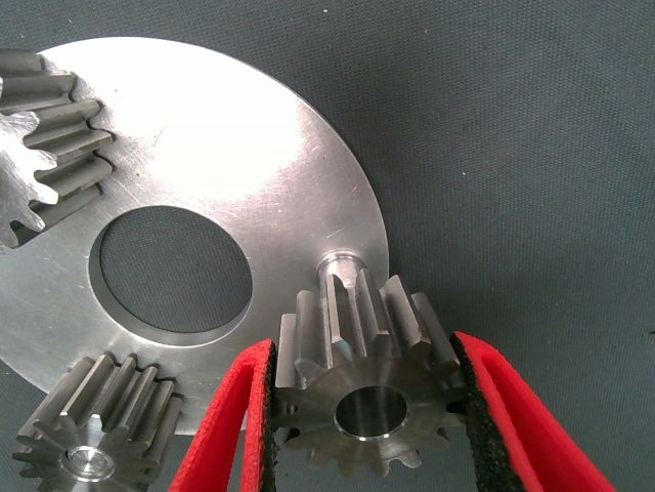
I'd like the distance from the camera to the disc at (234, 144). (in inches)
4.3
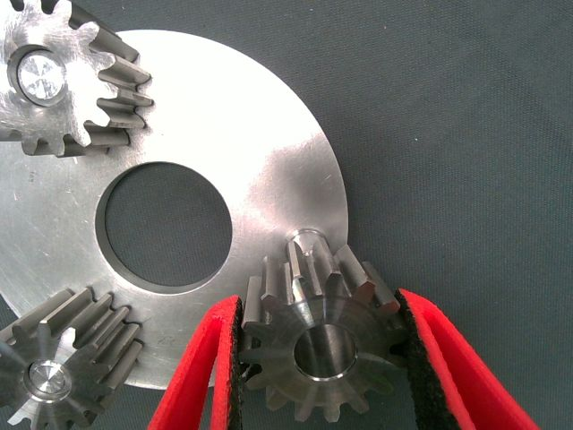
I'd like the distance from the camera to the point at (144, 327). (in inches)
5.5
